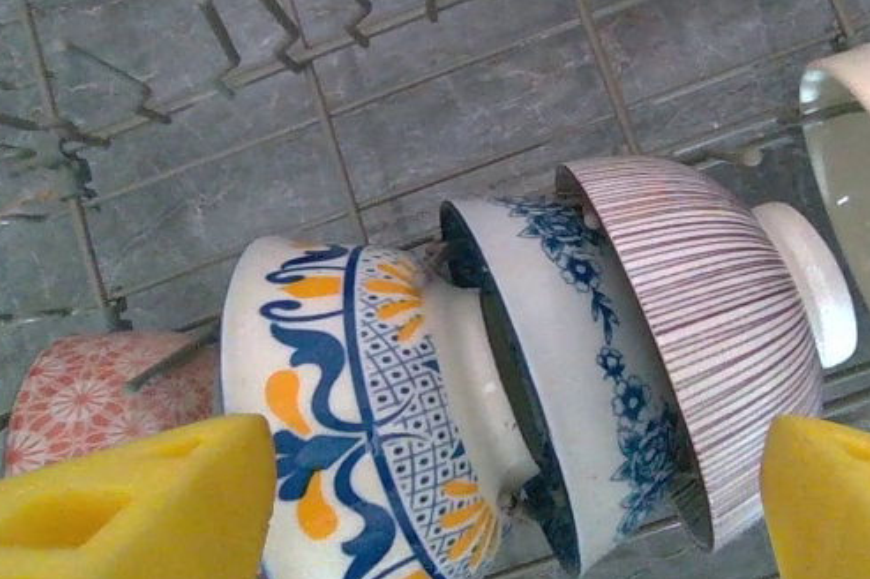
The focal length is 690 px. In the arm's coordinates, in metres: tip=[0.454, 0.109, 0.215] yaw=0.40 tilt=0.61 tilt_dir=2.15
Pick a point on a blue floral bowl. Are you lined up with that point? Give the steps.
Blue floral bowl: pixel (563, 371)
Spot straight below the gripper: (554, 385)
Gap right in the picture ≈ 0.002 m
Gap up in the picture ≈ 0.003 m
Picture right, in the arm's axes = (cos(yaw), sin(yaw)) = (cos(0.40), sin(0.40)) = (0.921, 0.389)
Picture up, in the arm's axes = (-sin(yaw), cos(yaw)) = (-0.389, 0.921)
Move = gap right × picture right + gap up × picture up = 0.002 × (0.921, 0.389) + 0.003 × (-0.389, 0.921) = (0.001, 0.004) m
Target = tip + move = (0.454, 0.109) + (0.001, 0.004) = (0.455, 0.113) m
Distance to move = √(0.001² + 0.004²) = 0.004 m
Lined up (within 0.02 m)? 0.004 < 0.02, so yes
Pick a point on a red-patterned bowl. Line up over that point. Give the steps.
Red-patterned bowl: pixel (105, 398)
Spot straight below the gripper: (554, 385)
Gap right in the picture ≈ -0.125 m
Gap up in the picture ≈ -0.008 m
Picture right, in the arm's axes = (cos(yaw), sin(yaw)) = (cos(0.40), sin(0.40)) = (0.921, 0.389)
Picture up, in the arm's axes = (-sin(yaw), cos(yaw)) = (-0.389, 0.921)
Move = gap right × picture right + gap up × picture up = -0.125 × (0.921, 0.389) + (-0.008) × (-0.389, 0.921) = (-0.112, -0.056) m
Target = tip + move = (0.454, 0.109) + (-0.112, -0.056) = (0.342, 0.053) m
Distance to move = √((-0.112)² + (-0.056)²) = 0.125 m
Lined up to begin with (within 0.02 m)? 0.125 ≥ 0.02, so no
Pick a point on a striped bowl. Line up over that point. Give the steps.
Striped bowl: pixel (705, 300)
Spot straight below the gripper: (554, 385)
Gap right in the picture ≈ 0.033 m
Gap up in the picture ≈ 0.019 m
Picture right, in the arm's axes = (cos(yaw), sin(yaw)) = (cos(0.40), sin(0.40)) = (0.921, 0.389)
Picture up, in the arm's axes = (-sin(yaw), cos(yaw)) = (-0.389, 0.921)
Move = gap right × picture right + gap up × picture up = 0.033 × (0.921, 0.389) + 0.019 × (-0.389, 0.921) = (0.023, 0.030) m
Target = tip + move = (0.454, 0.109) + (0.023, 0.030) = (0.477, 0.139) m
Distance to move = √(0.023² + 0.030²) = 0.038 m
Lined up to begin with (within 0.02 m)? 0.038 ≥ 0.02, so no
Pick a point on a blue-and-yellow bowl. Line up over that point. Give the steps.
Blue-and-yellow bowl: pixel (360, 424)
Spot straight below the gripper: (554, 385)
Gap right in the picture ≈ -0.039 m
Gap up in the picture ≈ -0.006 m
Picture right, in the arm's axes = (cos(yaw), sin(yaw)) = (cos(0.40), sin(0.40)) = (0.921, 0.389)
Picture up, in the arm's axes = (-sin(yaw), cos(yaw)) = (-0.389, 0.921)
Move = gap right × picture right + gap up × picture up = -0.039 × (0.921, 0.389) + (-0.006) × (-0.389, 0.921) = (-0.034, -0.021) m
Target = tip + move = (0.454, 0.109) + (-0.034, -0.021) = (0.420, 0.088) m
Distance to move = √((-0.034)² + (-0.021)²) = 0.040 m
Lined up to begin with (within 0.02 m)? 0.040 ≥ 0.02, so no
